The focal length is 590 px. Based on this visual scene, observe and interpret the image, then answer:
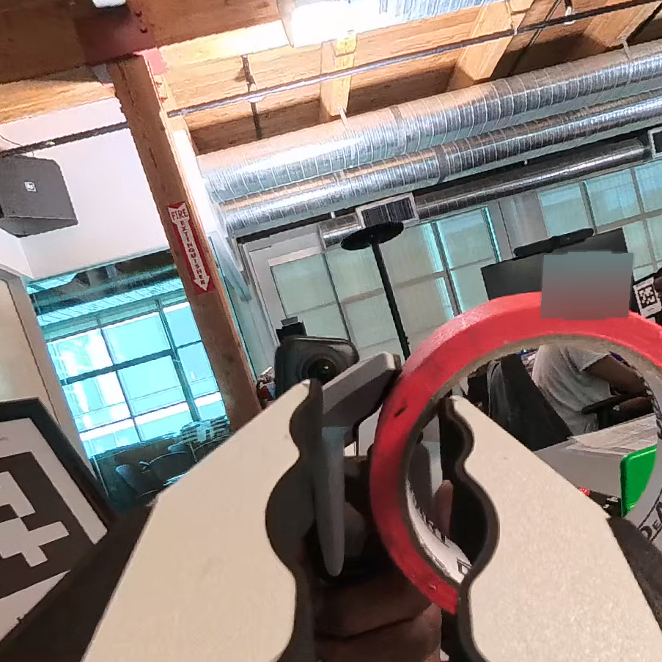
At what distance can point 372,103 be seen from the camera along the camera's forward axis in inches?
207.22

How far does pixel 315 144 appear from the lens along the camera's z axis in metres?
4.82

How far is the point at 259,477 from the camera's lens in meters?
0.10

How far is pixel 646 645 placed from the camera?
0.06 metres

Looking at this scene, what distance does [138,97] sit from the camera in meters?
3.33
